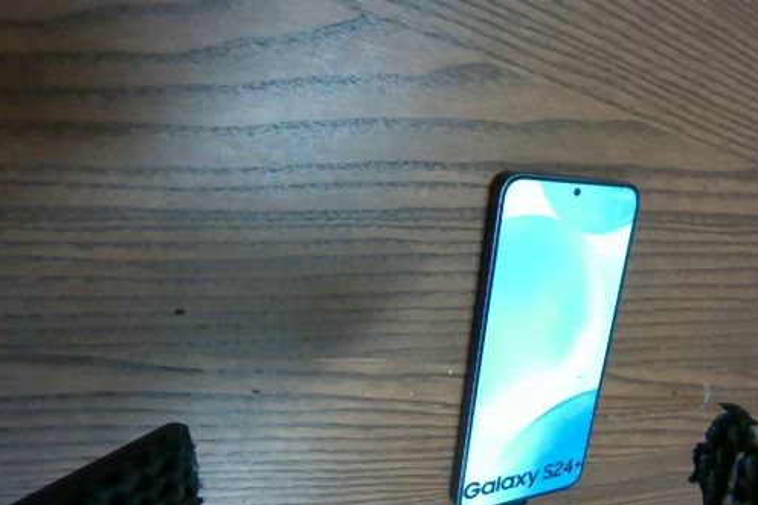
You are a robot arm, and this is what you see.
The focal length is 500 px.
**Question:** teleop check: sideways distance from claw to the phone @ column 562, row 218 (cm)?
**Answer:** Something like 5.3 cm right.

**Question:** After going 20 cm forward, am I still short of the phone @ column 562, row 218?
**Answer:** No.

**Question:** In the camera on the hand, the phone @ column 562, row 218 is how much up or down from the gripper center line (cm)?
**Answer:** 0.3 cm up relative to the gripper axis.

